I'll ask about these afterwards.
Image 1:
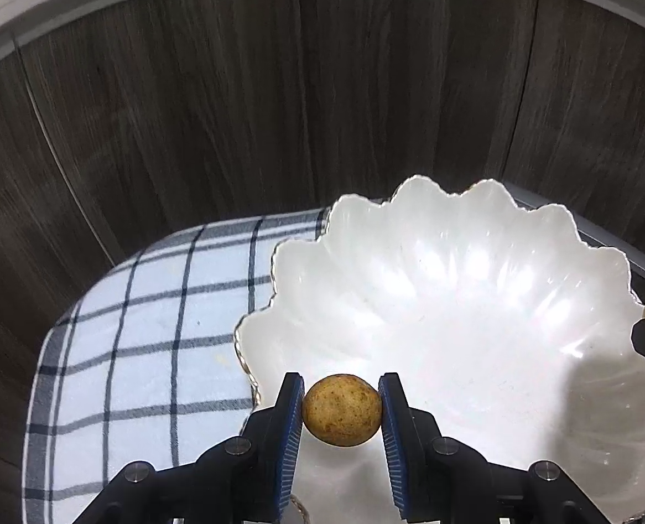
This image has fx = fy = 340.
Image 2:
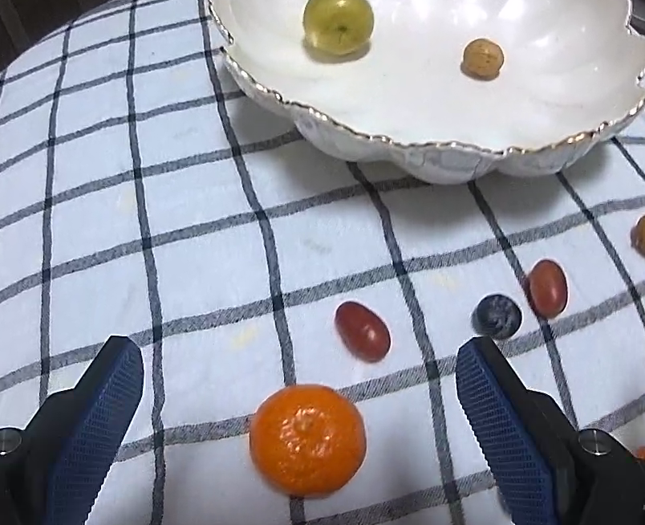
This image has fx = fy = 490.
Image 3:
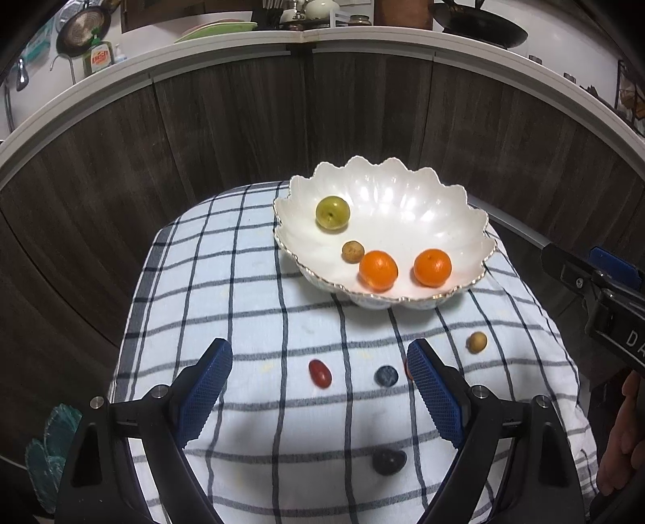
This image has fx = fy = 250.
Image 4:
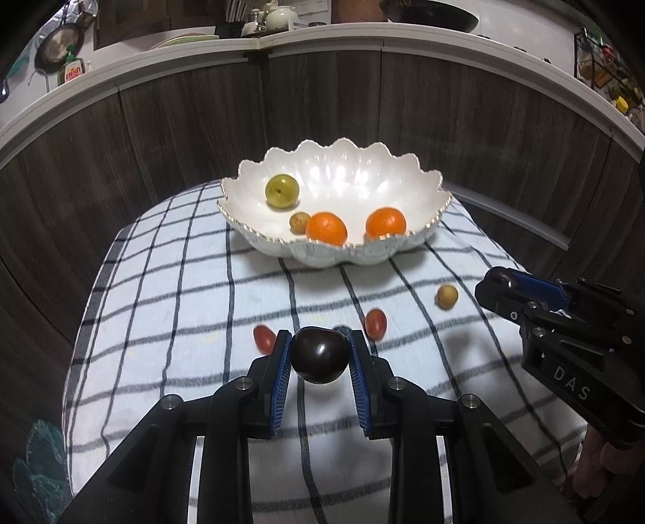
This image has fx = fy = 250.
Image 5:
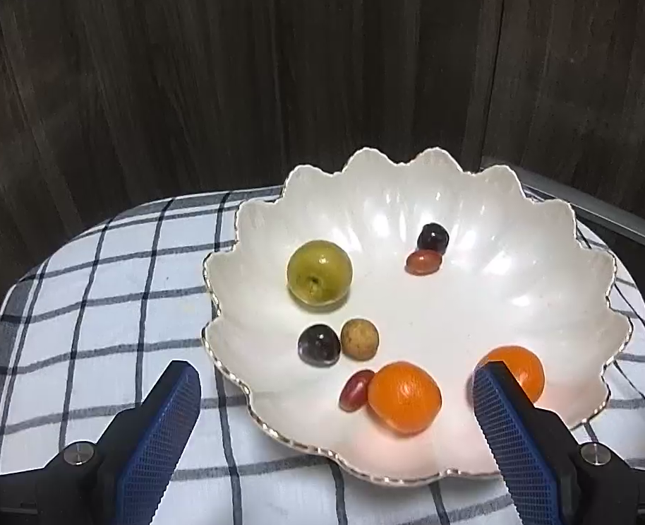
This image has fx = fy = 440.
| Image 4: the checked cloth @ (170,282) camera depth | 9.9 in |
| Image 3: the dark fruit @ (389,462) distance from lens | 5.9 in |
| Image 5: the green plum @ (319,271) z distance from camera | 12.0 in |
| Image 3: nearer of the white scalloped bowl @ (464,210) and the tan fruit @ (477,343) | the tan fruit |
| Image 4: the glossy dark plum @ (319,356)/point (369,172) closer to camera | the glossy dark plum @ (319,356) |
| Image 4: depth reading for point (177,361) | 7.3 in |
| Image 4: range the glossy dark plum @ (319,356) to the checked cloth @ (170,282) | 9.1 in |
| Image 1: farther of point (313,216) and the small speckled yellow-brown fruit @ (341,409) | point (313,216) |
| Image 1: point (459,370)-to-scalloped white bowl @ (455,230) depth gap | 1.8 in |
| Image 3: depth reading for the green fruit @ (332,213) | 12.7 in |
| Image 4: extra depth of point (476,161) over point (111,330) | 9.8 in |
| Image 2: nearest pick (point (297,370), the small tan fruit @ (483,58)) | point (297,370) |
